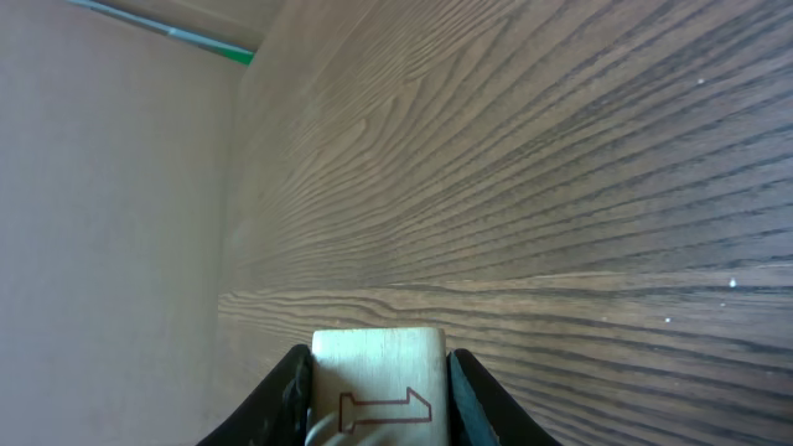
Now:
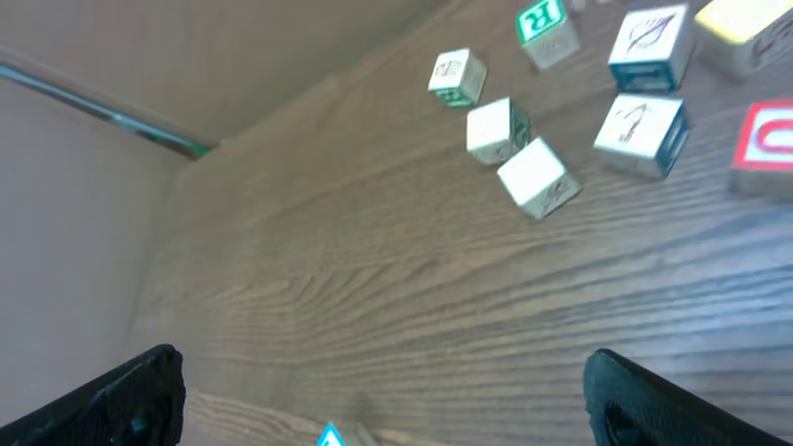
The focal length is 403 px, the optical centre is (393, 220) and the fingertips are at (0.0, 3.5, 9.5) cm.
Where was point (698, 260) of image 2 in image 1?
out of view
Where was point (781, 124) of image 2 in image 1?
out of view
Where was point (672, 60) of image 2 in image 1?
out of view
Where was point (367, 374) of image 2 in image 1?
[506, 194]
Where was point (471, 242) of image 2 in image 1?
out of view
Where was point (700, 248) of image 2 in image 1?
out of view
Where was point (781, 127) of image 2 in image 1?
out of view
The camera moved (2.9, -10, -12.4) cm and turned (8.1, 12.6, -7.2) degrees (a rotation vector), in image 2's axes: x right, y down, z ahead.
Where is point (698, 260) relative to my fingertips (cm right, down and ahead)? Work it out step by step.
Same point in image 1: out of view, so can't triangulate
Depth ≈ 18.9 cm
Right of the camera ≈ 14.5 cm
Down from the camera ≈ 1.9 cm
From the fingertips = (right, down, depth) − fingertips = (14.5, 1.9, 18.9) − (0.0, 3.5, 9.5) = (14.5, -1.6, 9.4) cm
If I closed now, would that point be between the fingertips? no
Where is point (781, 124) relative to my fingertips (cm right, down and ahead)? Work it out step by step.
Same point in image 1: out of view, so can't triangulate
Depth ≈ 15.9 cm
Right of the camera ≈ 15.5 cm
Down from the camera ≈ -3.8 cm
From the fingertips = (right, down, depth) − fingertips = (15.5, -3.8, 15.9) − (0.0, 3.5, 9.5) = (15.5, -7.3, 6.4) cm
If I closed now, would that point be between the fingertips? no
